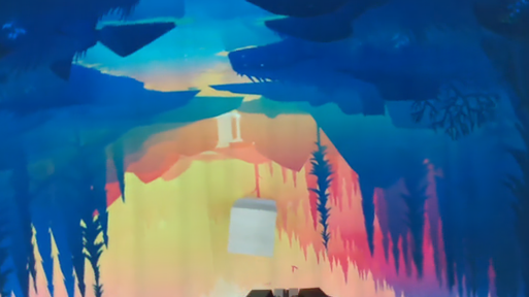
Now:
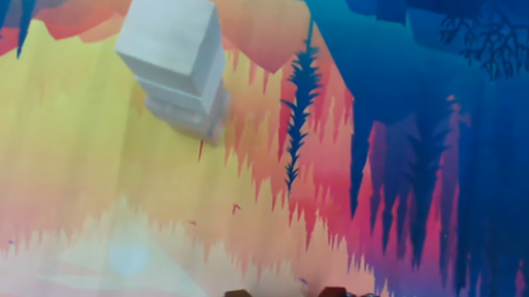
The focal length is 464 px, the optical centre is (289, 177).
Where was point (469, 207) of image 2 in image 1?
[450, 233]
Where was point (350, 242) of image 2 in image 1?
[374, 273]
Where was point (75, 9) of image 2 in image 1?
[152, 159]
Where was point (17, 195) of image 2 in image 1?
[152, 292]
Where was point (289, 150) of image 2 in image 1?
[320, 221]
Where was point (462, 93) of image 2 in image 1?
[433, 154]
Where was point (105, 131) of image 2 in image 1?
[196, 237]
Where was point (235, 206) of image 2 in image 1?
[293, 267]
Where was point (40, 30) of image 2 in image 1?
[133, 179]
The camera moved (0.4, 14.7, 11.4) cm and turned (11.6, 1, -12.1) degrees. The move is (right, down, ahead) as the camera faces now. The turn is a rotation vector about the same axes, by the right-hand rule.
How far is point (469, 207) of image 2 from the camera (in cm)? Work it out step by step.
Match in image 1: (450, 233)
Lens distortion: small
Without the rotation = (450, 233) rotated by (-11.6, -1, 12.1) degrees = (423, 365)
Disparity in y = 365 - 207 = 158 px
Pixels from centre = 365 - 177 = 188 px
Depth = (focal length * move down - pixels from centre * move ahead) / disparity = (464 * 14.7 - 188 * 11.4) / 158 = (6820.8 - 2143.2) / 158 = 4677.6 / 158 = 29.6 cm
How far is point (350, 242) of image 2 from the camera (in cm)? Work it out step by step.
Match in image 1: (374, 273)
Lens distortion: small
Without the rotation = (374, 273) rotated by (-11.6, -1, 12.1) degrees = (338, 392)
Disparity in y = 392 - 242 = 150 px
Pixels from centre = 392 - 177 = 215 px
Depth = (focal length * move down - pixels from centre * move ahead) / disparity = (464 * 14.7 - 215 * 11.4) / 150 = (6820.8 - 2451) / 150 = 4369.8 / 150 = 29.1 cm
